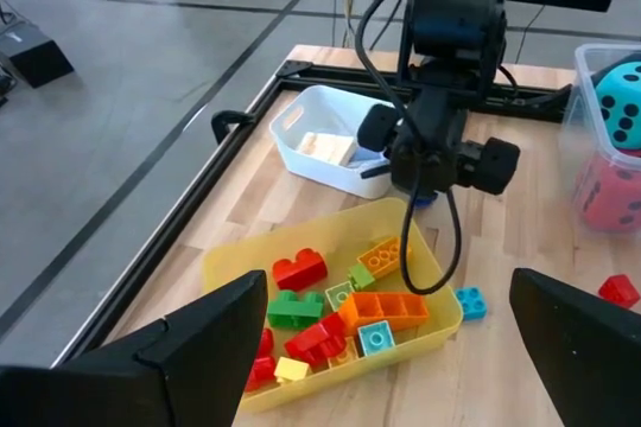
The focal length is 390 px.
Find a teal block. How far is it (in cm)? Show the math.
Position in the image: (375, 337)
Opposite edges: (361, 342), (391, 333)
Size in the image = sqrt((391 - 361)^2 + (342 - 333)^2) = 31 px
Actual size: about 3.3 cm
Distance from the camera = focal length * actual size / size in the image = 390 * 3.3 / 31 = 41.5 cm
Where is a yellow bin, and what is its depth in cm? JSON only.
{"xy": [342, 235], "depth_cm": 51.3}
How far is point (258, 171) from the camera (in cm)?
64.0
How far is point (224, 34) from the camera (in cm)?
294.6
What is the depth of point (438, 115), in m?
0.317
